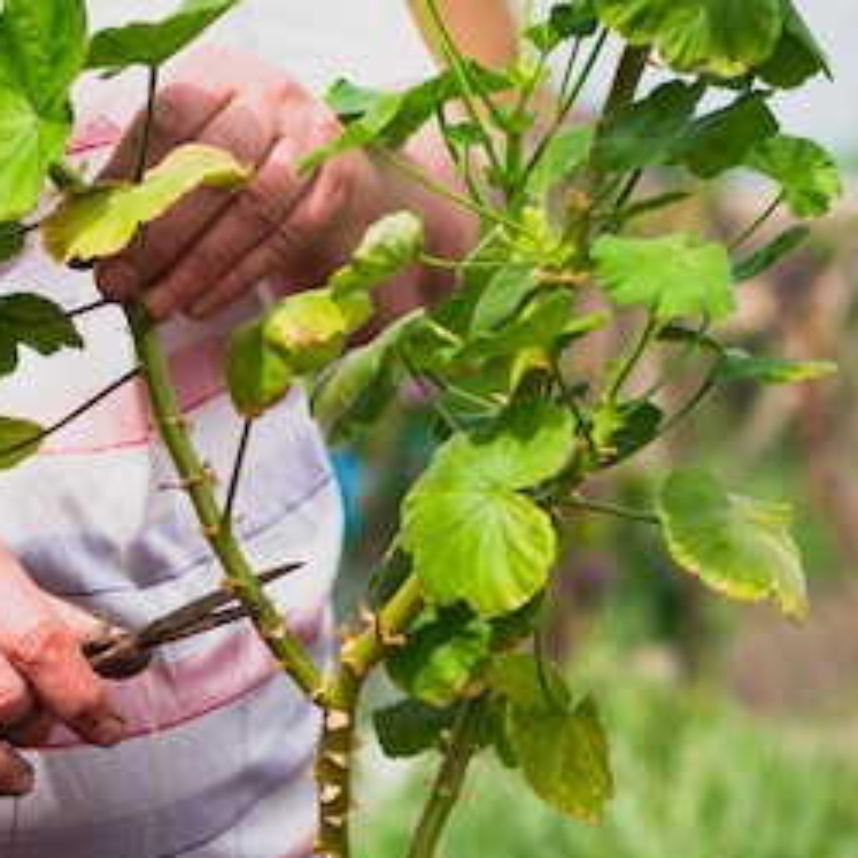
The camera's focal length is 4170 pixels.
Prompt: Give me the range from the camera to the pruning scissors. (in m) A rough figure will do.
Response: 1.8

